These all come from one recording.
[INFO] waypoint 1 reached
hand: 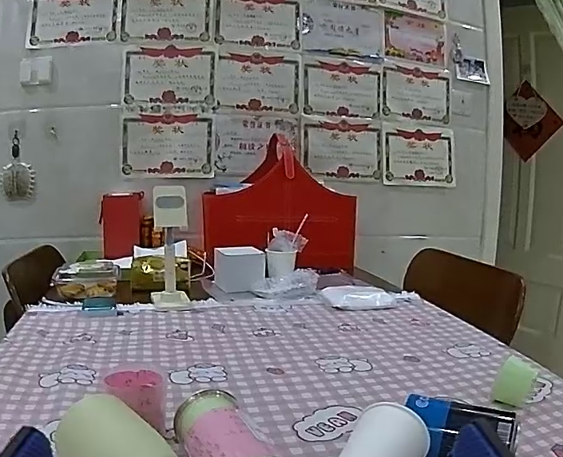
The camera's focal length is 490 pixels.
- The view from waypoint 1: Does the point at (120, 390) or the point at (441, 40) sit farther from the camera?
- The point at (441, 40)
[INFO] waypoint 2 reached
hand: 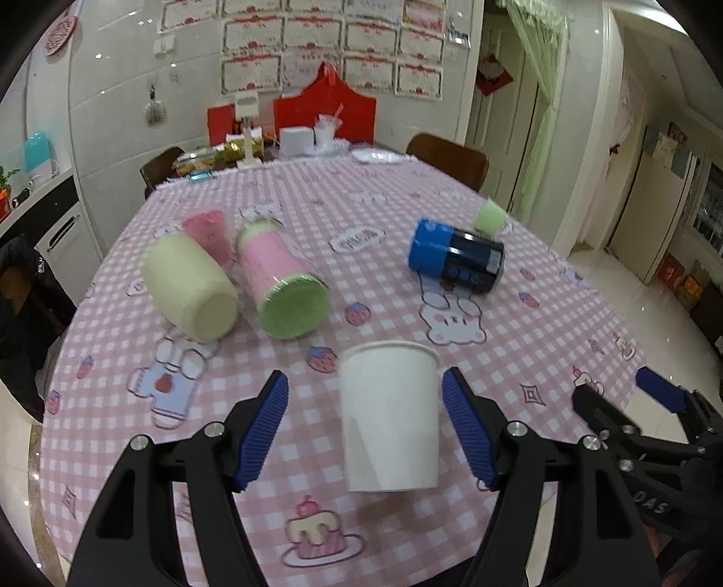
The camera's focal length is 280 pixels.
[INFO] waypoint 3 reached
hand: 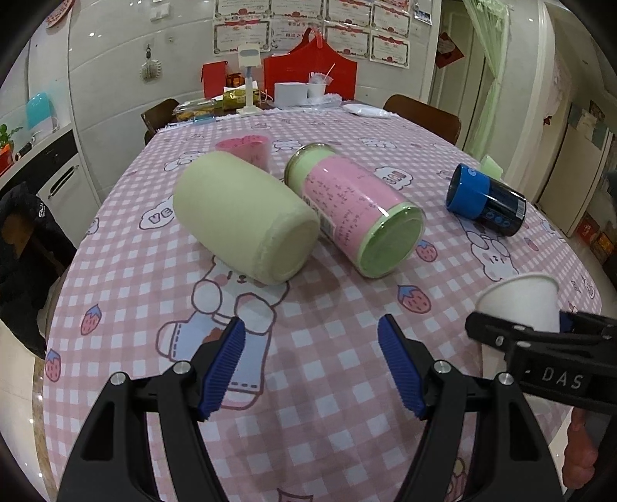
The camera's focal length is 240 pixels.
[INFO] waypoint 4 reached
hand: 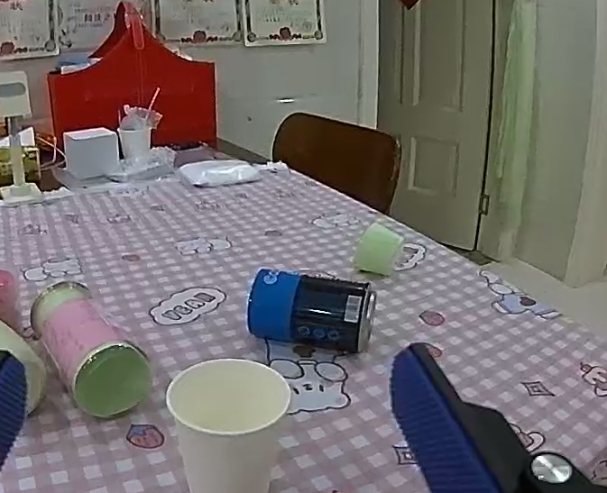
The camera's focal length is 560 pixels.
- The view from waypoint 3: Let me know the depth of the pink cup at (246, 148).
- Roughly 0.22 metres
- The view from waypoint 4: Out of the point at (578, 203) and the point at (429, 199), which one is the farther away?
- The point at (429, 199)
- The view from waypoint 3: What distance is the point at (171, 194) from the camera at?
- Roughly 0.27 metres
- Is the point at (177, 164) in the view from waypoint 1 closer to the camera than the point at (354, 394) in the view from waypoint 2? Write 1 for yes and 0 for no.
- 0
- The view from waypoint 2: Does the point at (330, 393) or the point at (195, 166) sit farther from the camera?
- The point at (195, 166)
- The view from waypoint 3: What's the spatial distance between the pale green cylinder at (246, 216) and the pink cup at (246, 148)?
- Roughly 0.12 metres
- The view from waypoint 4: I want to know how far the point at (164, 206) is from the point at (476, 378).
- Roughly 0.60 metres
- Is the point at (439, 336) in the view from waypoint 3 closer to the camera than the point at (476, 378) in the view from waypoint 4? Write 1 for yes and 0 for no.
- 1
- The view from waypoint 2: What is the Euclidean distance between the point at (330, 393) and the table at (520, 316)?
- Roughly 0.24 metres
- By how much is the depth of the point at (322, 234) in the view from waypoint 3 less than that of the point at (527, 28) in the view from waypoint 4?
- 1.94 metres
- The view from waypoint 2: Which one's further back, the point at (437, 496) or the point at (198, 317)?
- The point at (198, 317)
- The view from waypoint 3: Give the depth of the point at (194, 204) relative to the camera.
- Roughly 0.15 metres
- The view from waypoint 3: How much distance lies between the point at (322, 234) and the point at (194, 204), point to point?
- Roughly 0.12 metres
